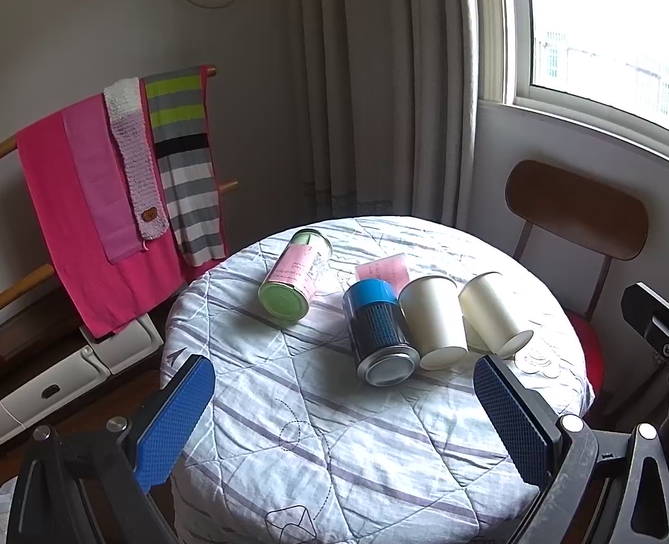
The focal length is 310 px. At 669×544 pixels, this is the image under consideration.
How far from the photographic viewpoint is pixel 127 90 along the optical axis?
71.3 centimetres

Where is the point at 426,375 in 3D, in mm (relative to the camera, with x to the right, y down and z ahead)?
(99, 112, 313)

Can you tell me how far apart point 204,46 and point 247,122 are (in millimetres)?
440

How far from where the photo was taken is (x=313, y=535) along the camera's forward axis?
0.19 meters

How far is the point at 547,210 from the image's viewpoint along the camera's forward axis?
70.8 centimetres

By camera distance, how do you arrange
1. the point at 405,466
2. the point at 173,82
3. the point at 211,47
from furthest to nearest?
the point at 211,47 > the point at 173,82 > the point at 405,466

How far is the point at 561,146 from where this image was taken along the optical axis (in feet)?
2.18

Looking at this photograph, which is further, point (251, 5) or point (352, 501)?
point (251, 5)

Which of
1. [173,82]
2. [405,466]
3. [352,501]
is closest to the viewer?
[352,501]

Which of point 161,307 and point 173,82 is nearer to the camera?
point 173,82

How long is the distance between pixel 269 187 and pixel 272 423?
139.9 centimetres

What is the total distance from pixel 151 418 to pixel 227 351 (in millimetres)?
303

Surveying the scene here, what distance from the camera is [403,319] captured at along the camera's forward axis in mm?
323

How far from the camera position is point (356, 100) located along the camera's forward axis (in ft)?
3.43

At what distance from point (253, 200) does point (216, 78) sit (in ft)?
2.08

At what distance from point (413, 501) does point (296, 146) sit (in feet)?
5.21

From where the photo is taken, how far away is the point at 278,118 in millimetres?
1403

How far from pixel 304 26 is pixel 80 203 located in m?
1.08

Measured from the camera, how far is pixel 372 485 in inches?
8.64

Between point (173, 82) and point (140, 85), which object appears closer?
point (140, 85)

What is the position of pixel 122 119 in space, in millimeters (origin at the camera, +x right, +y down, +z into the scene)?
(-681, -482, 742)

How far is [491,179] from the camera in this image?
34.58 inches

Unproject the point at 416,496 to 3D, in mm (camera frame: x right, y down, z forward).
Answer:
(67, 188, 206)
